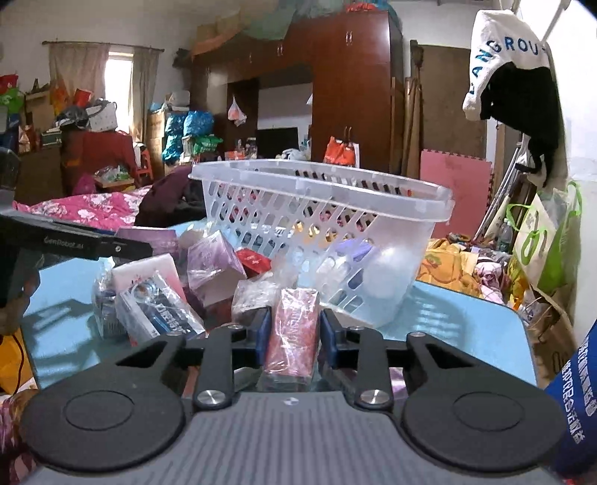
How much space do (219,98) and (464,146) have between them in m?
2.842

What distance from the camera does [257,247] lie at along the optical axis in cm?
28.5

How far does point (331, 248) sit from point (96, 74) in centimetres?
390.5

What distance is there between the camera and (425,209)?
7.05 inches

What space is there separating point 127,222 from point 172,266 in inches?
52.94

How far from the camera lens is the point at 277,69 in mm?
2496

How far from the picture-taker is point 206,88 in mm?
3069

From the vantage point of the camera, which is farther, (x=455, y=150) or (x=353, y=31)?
(x=455, y=150)

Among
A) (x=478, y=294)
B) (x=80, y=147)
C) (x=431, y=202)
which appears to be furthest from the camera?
(x=80, y=147)

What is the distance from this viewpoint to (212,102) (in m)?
3.087

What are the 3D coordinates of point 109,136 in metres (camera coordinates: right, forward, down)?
(-2.082, 2.432, -1.268)

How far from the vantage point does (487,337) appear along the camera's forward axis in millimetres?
231

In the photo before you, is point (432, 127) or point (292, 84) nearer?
point (432, 127)

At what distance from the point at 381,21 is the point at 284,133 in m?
1.653

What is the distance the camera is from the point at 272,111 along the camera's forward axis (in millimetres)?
3174

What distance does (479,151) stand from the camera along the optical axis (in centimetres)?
217.0

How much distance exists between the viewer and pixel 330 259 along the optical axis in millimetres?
238

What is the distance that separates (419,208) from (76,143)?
10.715 feet

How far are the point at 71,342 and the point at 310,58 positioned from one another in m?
2.889

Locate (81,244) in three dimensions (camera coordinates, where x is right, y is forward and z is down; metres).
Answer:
(-0.159, 0.162, -0.004)

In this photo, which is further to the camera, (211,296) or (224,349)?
(211,296)

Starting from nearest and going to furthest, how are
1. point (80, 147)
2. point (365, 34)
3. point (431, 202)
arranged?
point (431, 202)
point (365, 34)
point (80, 147)

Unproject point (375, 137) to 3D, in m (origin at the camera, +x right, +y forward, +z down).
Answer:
(0.696, 2.225, -0.971)
